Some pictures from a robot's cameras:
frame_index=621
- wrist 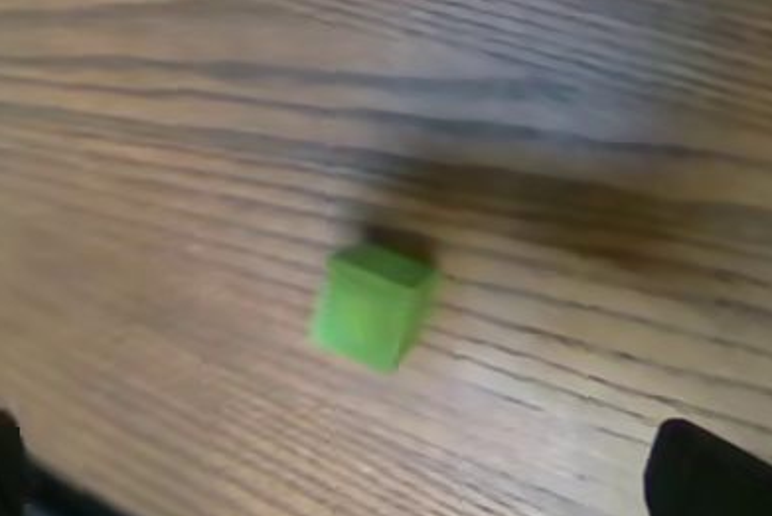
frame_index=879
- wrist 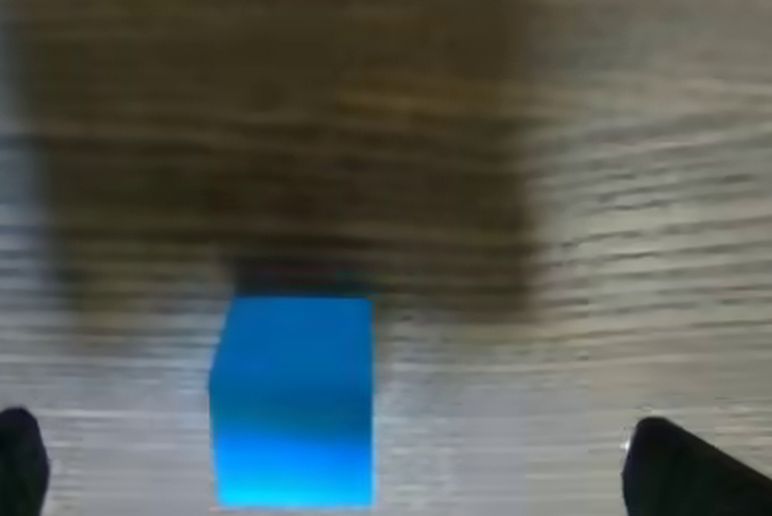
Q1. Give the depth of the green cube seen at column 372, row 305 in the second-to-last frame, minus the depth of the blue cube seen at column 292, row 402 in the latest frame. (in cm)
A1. 8 centimeters

